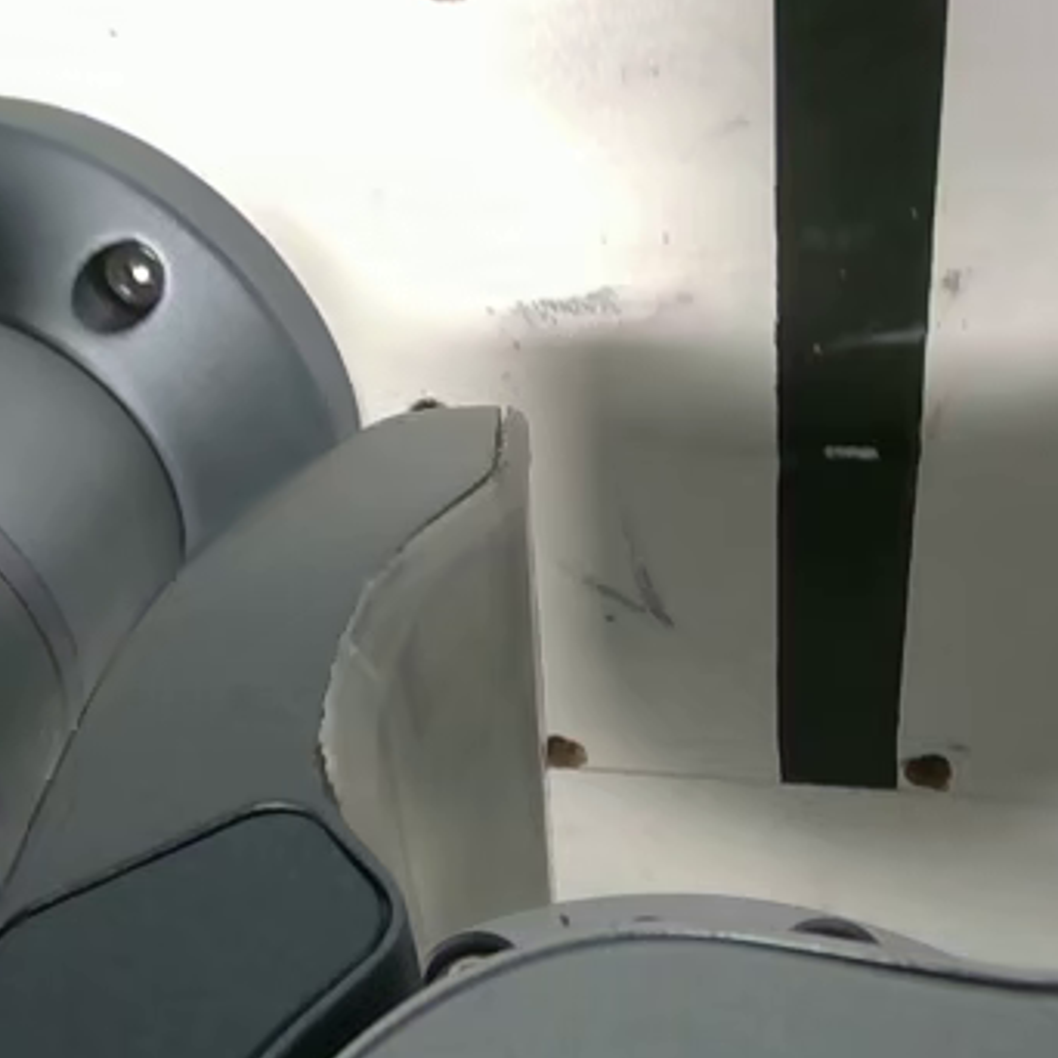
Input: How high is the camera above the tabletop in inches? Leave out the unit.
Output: 6.2
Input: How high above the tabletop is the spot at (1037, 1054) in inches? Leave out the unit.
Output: 4.9
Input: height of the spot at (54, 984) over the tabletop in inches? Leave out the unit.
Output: 4.9
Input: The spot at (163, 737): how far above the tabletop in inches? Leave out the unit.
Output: 4.2
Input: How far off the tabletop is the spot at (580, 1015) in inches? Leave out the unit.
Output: 4.9
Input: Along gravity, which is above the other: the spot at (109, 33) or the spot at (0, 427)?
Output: spot at (0, 427)
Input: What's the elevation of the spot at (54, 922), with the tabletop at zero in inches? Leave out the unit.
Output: 4.7
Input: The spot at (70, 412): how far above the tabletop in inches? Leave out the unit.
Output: 1.2
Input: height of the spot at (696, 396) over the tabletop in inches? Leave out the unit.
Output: 0.0
